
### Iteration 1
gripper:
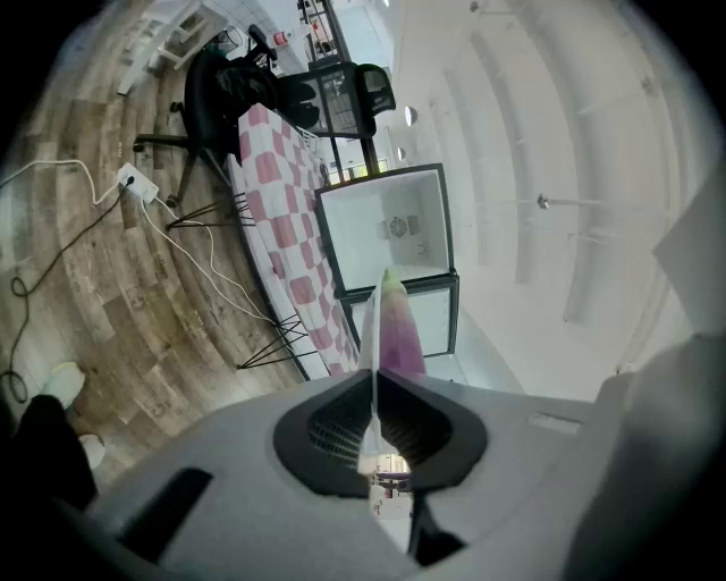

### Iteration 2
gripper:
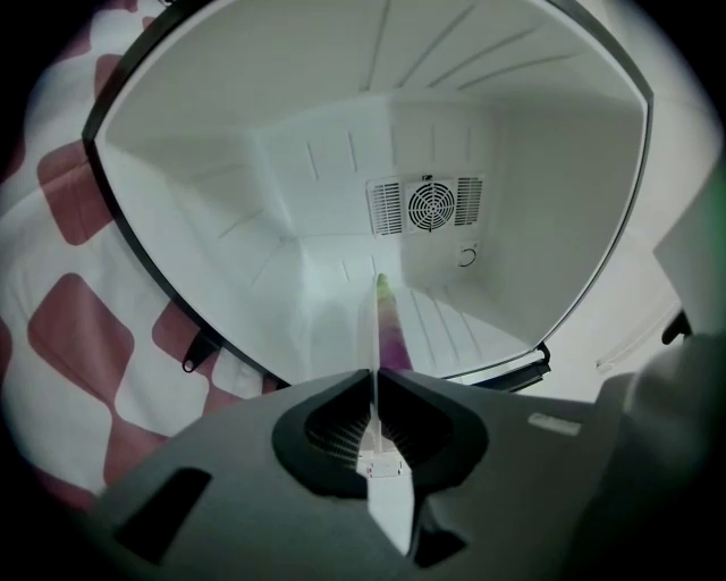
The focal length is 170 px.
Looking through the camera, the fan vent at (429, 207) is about 0.265 m away.
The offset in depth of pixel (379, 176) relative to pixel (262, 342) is 0.050 m.
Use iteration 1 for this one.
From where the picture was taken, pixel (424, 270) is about 0.683 m away.
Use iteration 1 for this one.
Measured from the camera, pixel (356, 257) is 0.875 m away.
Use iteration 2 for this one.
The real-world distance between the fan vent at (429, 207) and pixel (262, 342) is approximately 0.319 m.
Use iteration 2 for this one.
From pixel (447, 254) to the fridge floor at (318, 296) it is 0.284 m.
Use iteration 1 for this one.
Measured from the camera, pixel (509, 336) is 2.260 m away.
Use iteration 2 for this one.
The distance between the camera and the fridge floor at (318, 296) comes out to 0.347 m.
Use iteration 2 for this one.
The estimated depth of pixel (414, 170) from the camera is 0.227 m.
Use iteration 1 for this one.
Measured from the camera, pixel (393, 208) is 0.772 m away.
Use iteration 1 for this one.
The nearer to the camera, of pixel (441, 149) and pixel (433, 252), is pixel (433, 252).
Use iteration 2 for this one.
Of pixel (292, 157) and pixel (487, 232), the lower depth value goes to pixel (292, 157).
